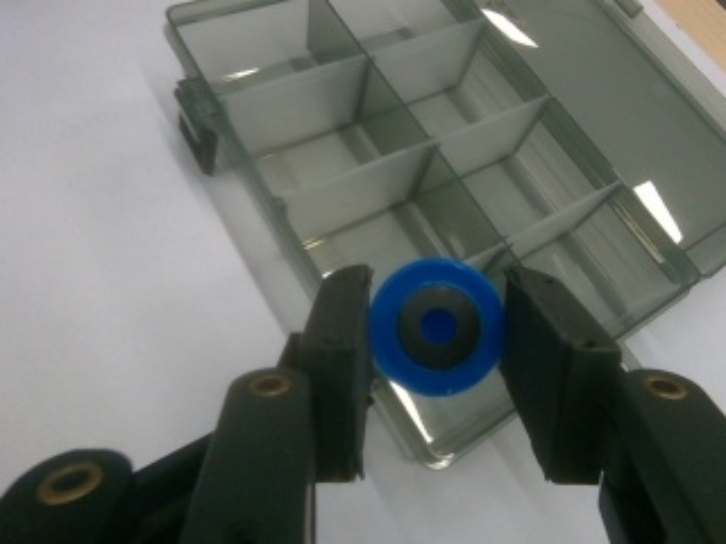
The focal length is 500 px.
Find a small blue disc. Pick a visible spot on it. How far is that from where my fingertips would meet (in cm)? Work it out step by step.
Where the fingertips would meet: at (430, 300), depth ≈ 11.2 cm
Small blue disc: at (436, 304), depth ≈ 9.0 cm
Forward = object depth − fingertip depth = 9.0 − 11.2 = -2.2 cm
Right of the fingertips ≈ -0.1 cm
Down from the fingertips ≈ -0.1 cm
Total distance = √(forward² + right² + down²) = √((-2.2)² + (-0.1)² + (-0.1)²) = 2.2 cm
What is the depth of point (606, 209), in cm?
21.3
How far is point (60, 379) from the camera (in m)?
0.166
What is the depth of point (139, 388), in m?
0.170
